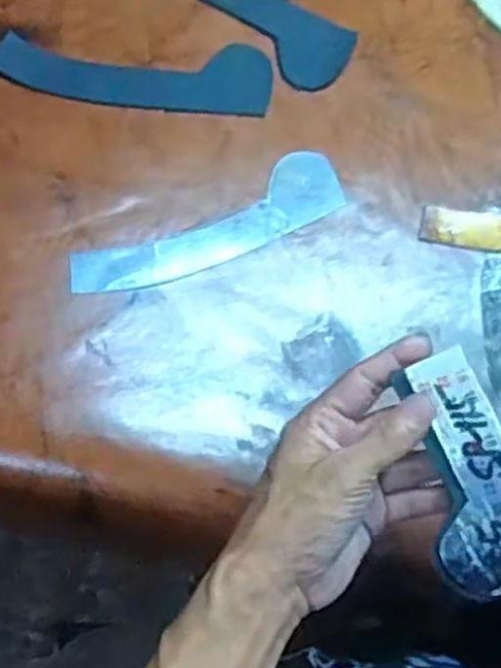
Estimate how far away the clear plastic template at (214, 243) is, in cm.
53.5
